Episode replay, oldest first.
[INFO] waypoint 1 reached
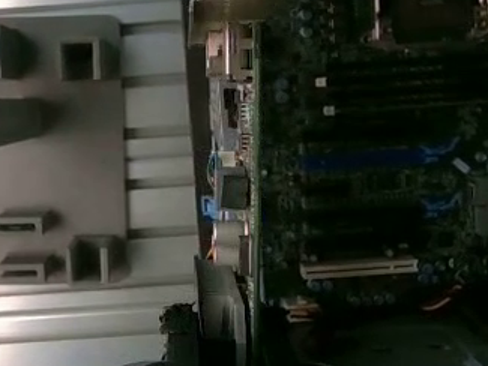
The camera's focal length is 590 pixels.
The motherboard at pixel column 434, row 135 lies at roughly 0.45 m from the camera.
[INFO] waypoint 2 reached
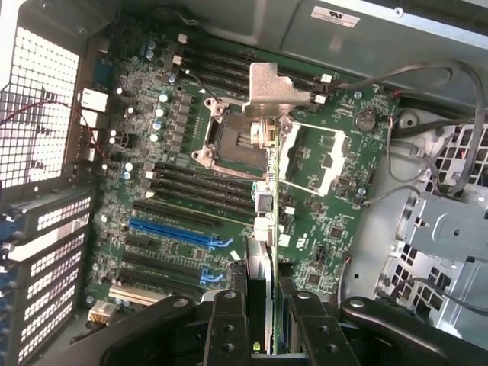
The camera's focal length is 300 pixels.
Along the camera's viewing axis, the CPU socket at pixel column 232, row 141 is 0.31 m out.
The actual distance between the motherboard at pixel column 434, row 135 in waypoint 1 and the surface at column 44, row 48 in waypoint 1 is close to 0.30 m.
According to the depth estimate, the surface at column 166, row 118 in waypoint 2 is 0.31 m from the camera.
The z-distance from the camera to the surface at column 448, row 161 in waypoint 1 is 0.46 m.
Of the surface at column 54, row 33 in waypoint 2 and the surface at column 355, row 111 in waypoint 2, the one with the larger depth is the surface at column 355, row 111 in waypoint 2.
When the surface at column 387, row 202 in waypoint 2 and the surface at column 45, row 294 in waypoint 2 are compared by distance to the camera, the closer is the surface at column 45, row 294 in waypoint 2.
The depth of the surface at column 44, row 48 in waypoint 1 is 0.43 m.
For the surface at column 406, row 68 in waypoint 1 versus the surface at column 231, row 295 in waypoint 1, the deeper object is the surface at column 406, row 68 in waypoint 1.
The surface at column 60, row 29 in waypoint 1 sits 0.43 m from the camera.
